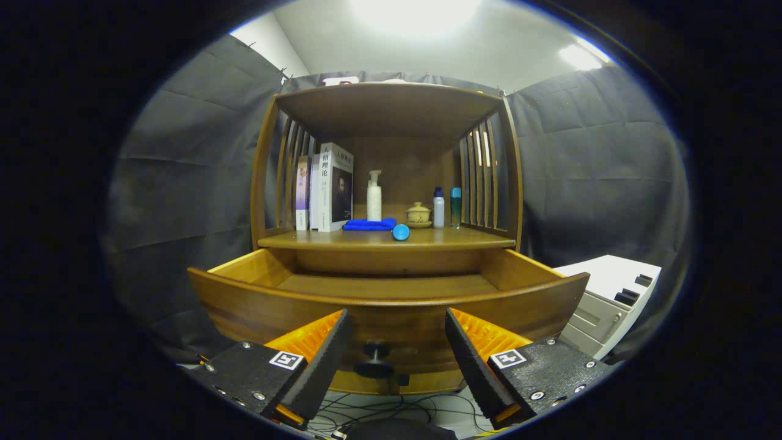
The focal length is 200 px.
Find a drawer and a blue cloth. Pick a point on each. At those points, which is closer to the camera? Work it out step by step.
Drawer: pixel (509, 298), depth ≈ 15.2 cm
Blue cloth: pixel (359, 223), depth ≈ 53.5 cm
Depths: 15.2 < 53.5
Closer to the camera: drawer
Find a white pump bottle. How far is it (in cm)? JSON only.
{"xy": [373, 190], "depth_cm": 57.6}
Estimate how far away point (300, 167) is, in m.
0.49
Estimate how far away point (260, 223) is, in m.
0.34
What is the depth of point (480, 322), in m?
0.11
